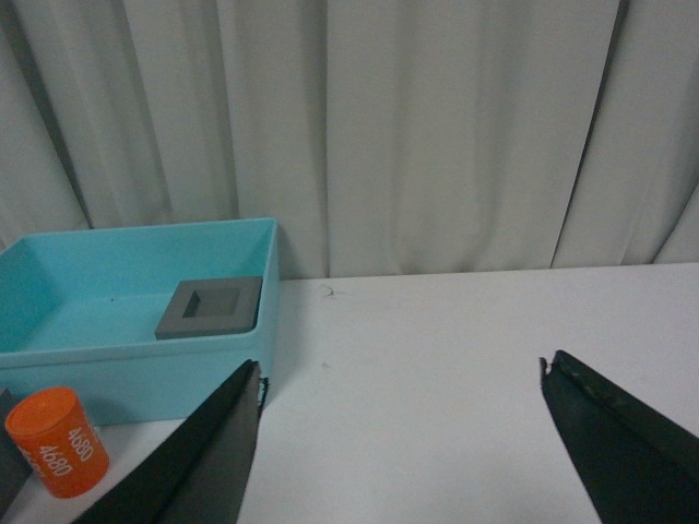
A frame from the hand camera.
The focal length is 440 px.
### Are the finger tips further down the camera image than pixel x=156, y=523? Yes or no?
no

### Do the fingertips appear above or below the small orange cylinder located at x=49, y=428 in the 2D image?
above

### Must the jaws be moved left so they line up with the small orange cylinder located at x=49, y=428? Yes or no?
yes

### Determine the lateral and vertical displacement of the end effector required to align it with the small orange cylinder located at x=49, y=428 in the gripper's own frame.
left: 227 mm; down: 189 mm

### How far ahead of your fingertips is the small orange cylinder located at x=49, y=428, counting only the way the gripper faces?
~136 mm

